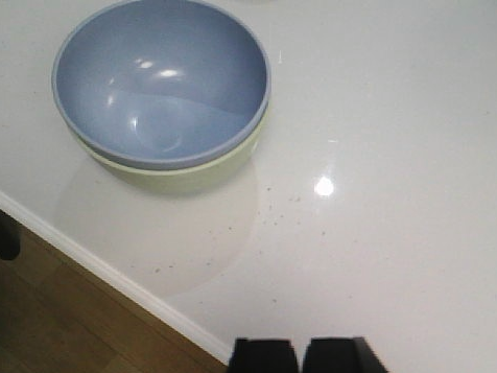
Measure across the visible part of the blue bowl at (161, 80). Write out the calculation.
Actual size ≈ 13.1 cm
Edge pixels: (52, 85), (269, 85)
Size in the image = 269 − 52 = 217 px
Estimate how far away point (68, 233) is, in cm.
34.7
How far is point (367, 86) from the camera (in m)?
0.422
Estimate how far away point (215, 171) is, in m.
0.330
